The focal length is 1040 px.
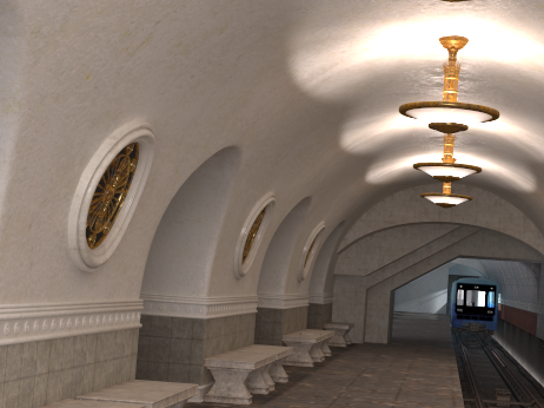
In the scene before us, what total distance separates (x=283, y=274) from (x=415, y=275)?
9250 millimetres

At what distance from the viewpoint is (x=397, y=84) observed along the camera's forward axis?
1245cm

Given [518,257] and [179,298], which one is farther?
[518,257]

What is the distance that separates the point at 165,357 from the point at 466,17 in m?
5.51

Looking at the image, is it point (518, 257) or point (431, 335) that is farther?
point (431, 335)

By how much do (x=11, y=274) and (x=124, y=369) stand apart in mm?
2742

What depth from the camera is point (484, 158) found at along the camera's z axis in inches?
747

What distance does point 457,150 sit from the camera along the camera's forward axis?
18.6 metres

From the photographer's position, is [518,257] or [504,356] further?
[504,356]

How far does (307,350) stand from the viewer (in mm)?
18294

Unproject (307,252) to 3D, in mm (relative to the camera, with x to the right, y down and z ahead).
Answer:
(694, 936, 20013)

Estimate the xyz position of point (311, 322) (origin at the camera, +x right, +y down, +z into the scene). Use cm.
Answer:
(92, 274, 2422)

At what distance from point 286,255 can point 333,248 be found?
5844mm

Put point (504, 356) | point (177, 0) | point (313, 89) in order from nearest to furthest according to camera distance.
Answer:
point (177, 0) < point (313, 89) < point (504, 356)

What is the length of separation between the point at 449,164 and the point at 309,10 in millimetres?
6439

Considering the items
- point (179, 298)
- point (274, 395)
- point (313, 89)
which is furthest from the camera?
point (274, 395)

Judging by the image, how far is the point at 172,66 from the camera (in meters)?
7.88

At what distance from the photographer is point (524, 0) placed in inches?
339

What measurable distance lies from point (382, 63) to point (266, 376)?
16.3ft

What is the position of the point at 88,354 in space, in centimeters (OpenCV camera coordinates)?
(-144, 119, 844)

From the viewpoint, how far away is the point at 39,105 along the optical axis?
254 inches

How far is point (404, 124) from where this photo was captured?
1544 cm

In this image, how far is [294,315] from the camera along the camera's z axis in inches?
779
